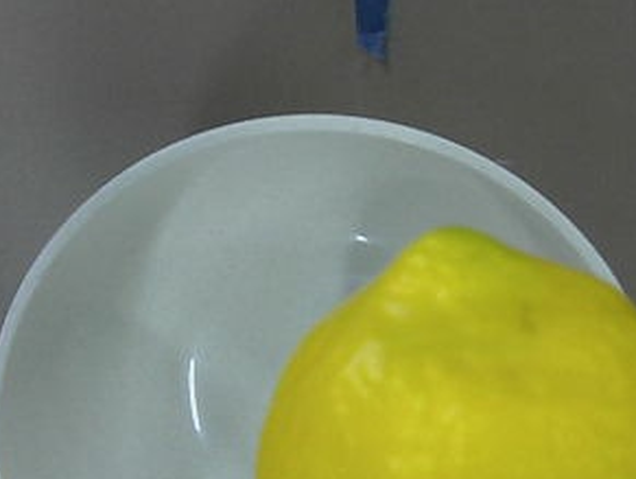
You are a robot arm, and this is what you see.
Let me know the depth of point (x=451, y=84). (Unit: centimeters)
Somewhere near 28 centimeters.
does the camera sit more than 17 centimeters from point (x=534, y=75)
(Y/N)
Y
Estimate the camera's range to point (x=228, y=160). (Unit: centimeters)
Approximately 24 centimeters.
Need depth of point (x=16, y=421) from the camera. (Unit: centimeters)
24 centimeters or so.
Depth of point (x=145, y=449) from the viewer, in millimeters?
It's 281 millimeters away.
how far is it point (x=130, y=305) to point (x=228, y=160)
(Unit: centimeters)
It comes to 5 centimeters.
